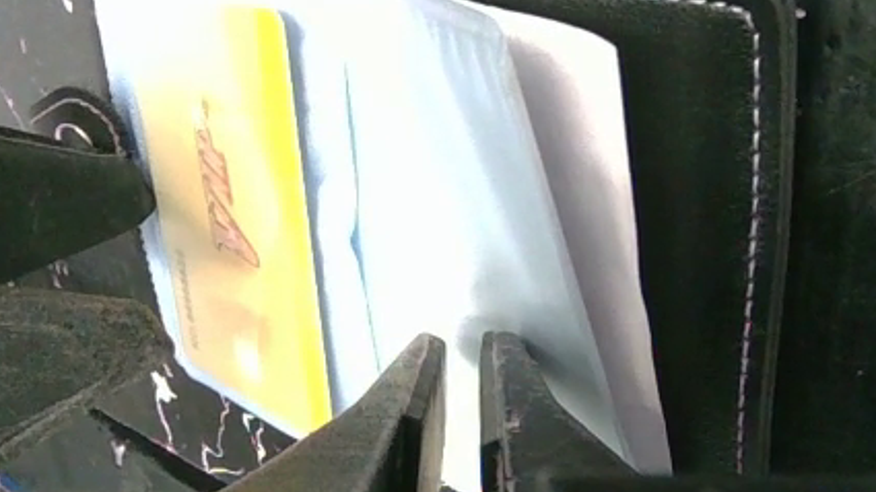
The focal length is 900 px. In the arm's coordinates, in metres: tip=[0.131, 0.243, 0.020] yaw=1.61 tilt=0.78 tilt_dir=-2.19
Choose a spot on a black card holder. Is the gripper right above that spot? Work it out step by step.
Black card holder: at (695, 23)
Going straight down, the gripper lands at: (468, 347)
Error right in the image ≈ 0.033 m
Error up in the image ≈ 0.057 m
Image right, in the arm's axes = (cos(yaw), sin(yaw)) = (cos(1.61), sin(1.61)) = (-0.039, 0.999)
Image up, in the arm's axes = (-sin(yaw), cos(yaw)) = (-0.999, -0.039)
Move = error right · image right + error up · image up = 0.033 · (-0.039, 0.999) + 0.057 · (-0.999, -0.039) = (-0.058, 0.031) m
Goal = tip + move = (0.131, 0.243) + (-0.058, 0.031) = (0.073, 0.274) m
Length of the move = √((-0.058)² + 0.031²) = 0.066 m
Lined up (within 0.02 m)? 0.066 ≥ 0.02, so no
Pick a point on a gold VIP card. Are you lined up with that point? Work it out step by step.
Gold VIP card: at (217, 93)
Going straight down, the gripper lands at: (468, 347)
Error right in the image ≈ -0.057 m
Error up in the image ≈ 0.035 m
Image right, in the arm's axes = (cos(yaw), sin(yaw)) = (cos(1.61), sin(1.61)) = (-0.039, 0.999)
Image up, in the arm's axes = (-sin(yaw), cos(yaw)) = (-0.999, -0.039)
Move = error right · image right + error up · image up = -0.057 · (-0.039, 0.999) + 0.035 · (-0.999, -0.039) = (-0.033, -0.058) m
Goal = tip + move = (0.131, 0.243) + (-0.033, -0.058) = (0.098, 0.185) m
Length of the move = √((-0.033)² + (-0.058)²) = 0.067 m
Lined up (within 0.02 m)? 0.067 ≥ 0.02, so no
